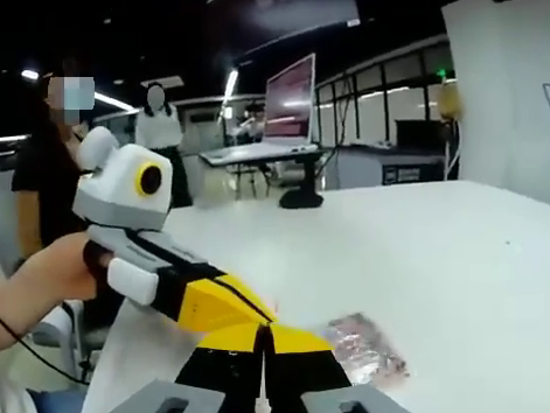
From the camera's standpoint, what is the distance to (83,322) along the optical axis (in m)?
0.416

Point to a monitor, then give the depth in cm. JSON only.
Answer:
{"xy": [292, 95], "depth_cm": 66.7}

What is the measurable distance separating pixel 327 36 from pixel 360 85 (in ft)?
15.442

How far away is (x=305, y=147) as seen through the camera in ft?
1.946

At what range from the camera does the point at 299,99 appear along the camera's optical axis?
62.3cm

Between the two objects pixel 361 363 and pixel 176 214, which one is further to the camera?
pixel 176 214

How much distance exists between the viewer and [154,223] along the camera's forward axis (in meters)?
0.193

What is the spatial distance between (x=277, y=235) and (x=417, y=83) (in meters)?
4.102

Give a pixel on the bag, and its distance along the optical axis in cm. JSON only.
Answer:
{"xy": [364, 348], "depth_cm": 16.7}

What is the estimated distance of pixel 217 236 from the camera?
0.416 metres

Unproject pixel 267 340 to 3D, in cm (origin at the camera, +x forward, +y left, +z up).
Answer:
(9.7, 0.2, -5.9)

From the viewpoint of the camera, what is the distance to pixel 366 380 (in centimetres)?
13.5

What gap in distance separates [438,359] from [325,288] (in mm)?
147

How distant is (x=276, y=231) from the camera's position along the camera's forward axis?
42.4cm

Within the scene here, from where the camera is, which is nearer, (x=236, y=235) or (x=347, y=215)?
(x=236, y=235)

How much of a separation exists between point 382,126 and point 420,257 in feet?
14.756

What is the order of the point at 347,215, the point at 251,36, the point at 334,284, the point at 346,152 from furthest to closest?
the point at 346,152
the point at 251,36
the point at 347,215
the point at 334,284

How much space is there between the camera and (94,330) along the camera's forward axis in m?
0.428

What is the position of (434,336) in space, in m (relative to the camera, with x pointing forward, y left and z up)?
(0.162, -0.145, -0.113)
